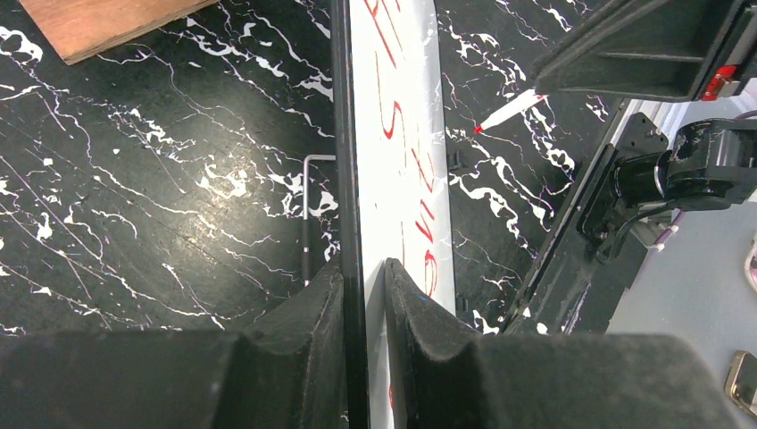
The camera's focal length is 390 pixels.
With respect to the fingertips, the board seen at (85, 26) shows up on the left side of the frame.
direction to move the white marker seen at (524, 102) to reach the board seen at (85, 26), left or right: left
Sliding the white marker seen at (524, 102) over to the board seen at (85, 26) would move it in the image in this vertical direction: up.
